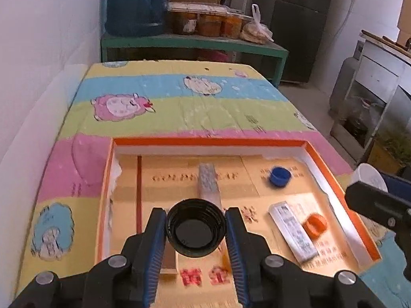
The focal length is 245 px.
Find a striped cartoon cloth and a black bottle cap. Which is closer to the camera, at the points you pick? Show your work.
Striped cartoon cloth: pixel (160, 109), depth ≈ 45.3 cm
Black bottle cap: pixel (196, 228), depth ≈ 12.3 cm
Comparison: 12.3 < 45.3
Answer: black bottle cap
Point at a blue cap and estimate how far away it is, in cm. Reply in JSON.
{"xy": [280, 177], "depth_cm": 31.7}
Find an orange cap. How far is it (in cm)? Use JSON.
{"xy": [315, 225], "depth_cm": 26.4}
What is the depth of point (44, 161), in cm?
30.9
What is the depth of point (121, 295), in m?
0.066
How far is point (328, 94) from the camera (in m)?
2.069
